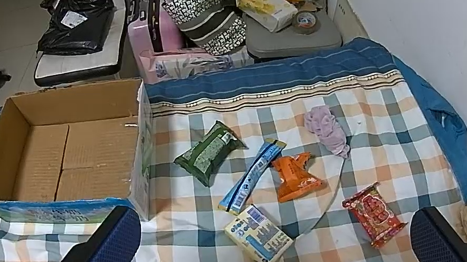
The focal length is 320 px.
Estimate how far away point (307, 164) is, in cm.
60.3
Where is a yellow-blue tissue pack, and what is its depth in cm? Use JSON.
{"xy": [259, 236], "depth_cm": 48.6}
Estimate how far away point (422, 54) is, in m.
0.826
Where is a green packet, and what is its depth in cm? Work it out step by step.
Location: (207, 152)
Edge pixels: (191, 174), (230, 128)
Apparent size = √((230 − 191)² + (174 − 128)²) = 60 px
Physical size ≈ 11.3 cm
Distance from the camera = focal length × physical size / apparent size = 320 × 11.3 / 60 = 60.3 cm
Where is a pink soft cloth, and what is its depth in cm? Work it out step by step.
Location: (327, 129)
Edge pixels: (309, 110), (349, 151)
Apparent size = √((349 − 309)² + (151 − 110)²) = 57 px
Physical size ≈ 11.2 cm
Distance from the camera = focal length × physical size / apparent size = 320 × 11.2 / 57 = 62.9 cm
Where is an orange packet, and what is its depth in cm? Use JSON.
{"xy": [296, 176], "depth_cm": 54.8}
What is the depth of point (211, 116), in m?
0.668
